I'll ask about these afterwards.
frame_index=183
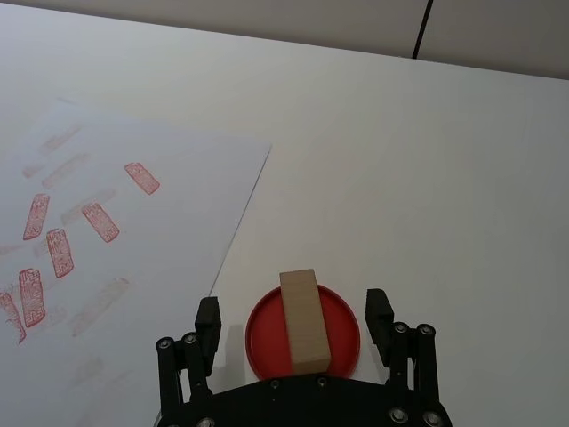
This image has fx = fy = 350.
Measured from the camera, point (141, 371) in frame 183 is 19.7 cm away.
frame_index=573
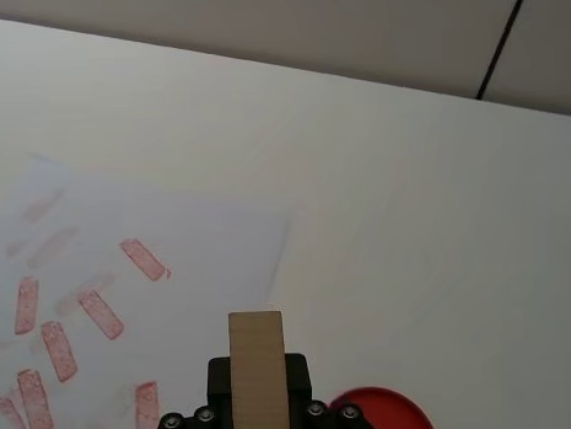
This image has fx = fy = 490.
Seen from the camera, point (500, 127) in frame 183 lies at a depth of 27.5 cm.
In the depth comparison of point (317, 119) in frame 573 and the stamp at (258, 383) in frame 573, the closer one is the stamp at (258, 383) in frame 573.
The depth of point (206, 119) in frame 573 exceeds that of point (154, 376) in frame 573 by 11.2 cm.
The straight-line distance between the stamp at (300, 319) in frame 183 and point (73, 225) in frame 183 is 18.6 cm.
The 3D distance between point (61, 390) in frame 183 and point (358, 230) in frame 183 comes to 20.0 cm.
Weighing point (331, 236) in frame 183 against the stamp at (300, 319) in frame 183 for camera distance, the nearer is the stamp at (300, 319) in frame 183.
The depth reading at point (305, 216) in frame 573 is 32.9 cm.
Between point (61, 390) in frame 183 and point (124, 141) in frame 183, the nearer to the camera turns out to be point (61, 390) in frame 183.
